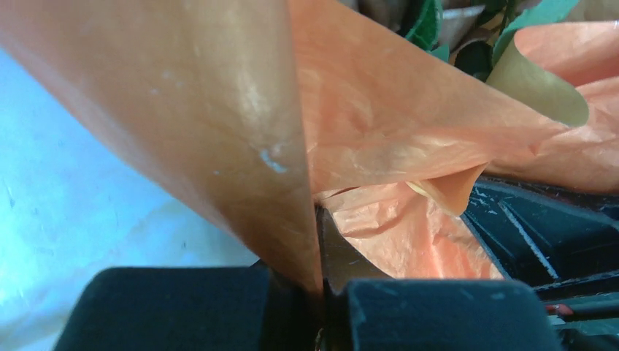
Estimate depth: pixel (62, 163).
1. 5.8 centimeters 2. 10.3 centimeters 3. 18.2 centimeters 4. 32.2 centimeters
2.
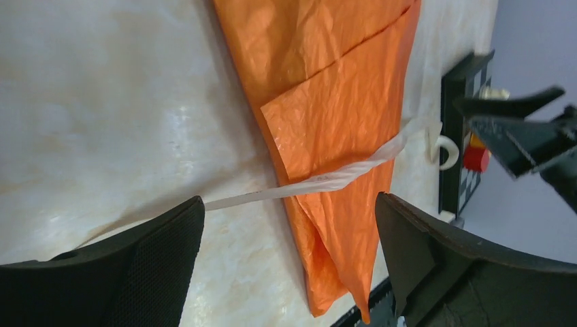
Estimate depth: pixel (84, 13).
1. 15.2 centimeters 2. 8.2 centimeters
1.
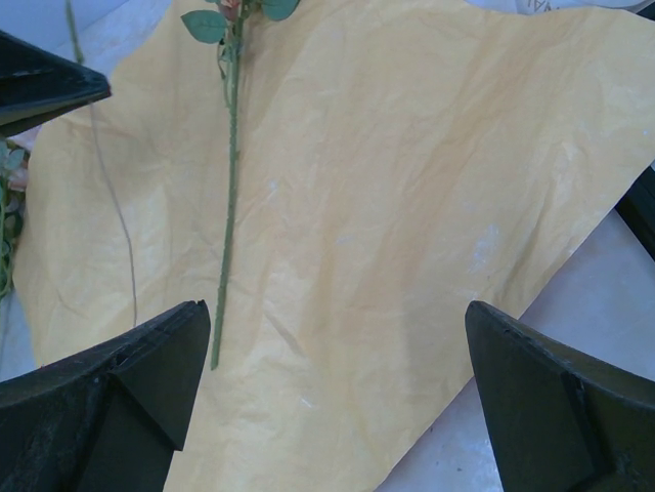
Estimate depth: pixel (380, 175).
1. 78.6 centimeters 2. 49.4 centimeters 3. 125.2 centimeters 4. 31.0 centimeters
4.
